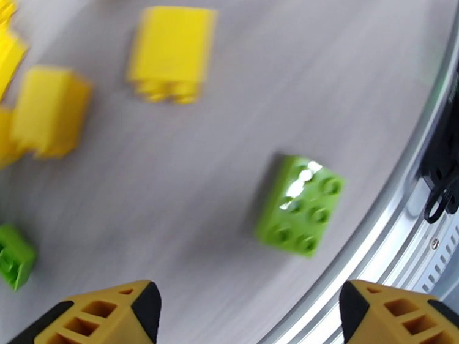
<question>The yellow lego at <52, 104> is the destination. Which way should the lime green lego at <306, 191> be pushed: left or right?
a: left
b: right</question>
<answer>a: left</answer>
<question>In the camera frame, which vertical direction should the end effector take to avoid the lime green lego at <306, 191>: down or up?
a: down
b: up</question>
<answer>a: down</answer>
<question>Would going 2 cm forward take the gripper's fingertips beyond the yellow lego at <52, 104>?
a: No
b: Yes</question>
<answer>a: No</answer>
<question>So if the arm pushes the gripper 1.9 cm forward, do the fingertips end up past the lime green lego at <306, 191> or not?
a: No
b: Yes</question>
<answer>a: No</answer>
